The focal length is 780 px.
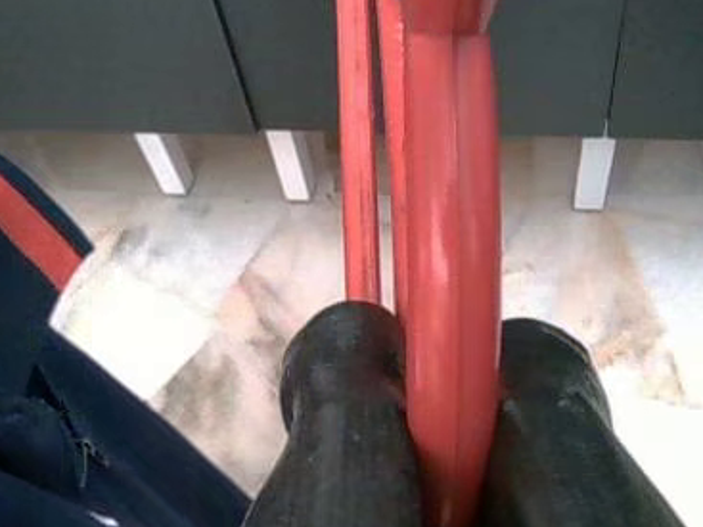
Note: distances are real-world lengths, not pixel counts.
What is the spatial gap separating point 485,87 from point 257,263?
3.370ft

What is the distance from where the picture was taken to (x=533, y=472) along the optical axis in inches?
2.54

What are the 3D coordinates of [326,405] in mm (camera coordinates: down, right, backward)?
(14, -2, -73)

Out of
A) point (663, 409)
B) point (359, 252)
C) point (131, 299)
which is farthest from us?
point (131, 299)

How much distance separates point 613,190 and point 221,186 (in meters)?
0.573

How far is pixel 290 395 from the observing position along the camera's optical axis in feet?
0.277

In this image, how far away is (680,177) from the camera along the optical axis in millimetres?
1068

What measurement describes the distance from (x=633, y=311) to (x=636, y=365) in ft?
0.252

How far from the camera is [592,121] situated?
2.695 feet

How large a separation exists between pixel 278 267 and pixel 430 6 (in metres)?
1.015

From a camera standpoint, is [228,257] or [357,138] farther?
[228,257]

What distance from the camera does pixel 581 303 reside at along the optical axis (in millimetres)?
963

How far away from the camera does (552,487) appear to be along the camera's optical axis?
0.205ft

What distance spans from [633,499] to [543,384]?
0.016 meters

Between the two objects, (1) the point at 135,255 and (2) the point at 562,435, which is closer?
(2) the point at 562,435

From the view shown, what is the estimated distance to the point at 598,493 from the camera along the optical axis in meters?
0.061

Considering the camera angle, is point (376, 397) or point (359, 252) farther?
point (359, 252)

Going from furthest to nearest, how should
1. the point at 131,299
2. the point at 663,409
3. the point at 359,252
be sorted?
the point at 131,299, the point at 663,409, the point at 359,252

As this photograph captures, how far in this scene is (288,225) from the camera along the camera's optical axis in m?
1.124

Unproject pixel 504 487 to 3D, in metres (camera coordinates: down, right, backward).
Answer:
(0.020, 0.013, -0.066)

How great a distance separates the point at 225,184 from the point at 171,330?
26.6 centimetres

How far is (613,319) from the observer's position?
942mm

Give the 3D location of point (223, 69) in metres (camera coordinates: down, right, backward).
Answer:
(-0.210, -0.139, -0.868)
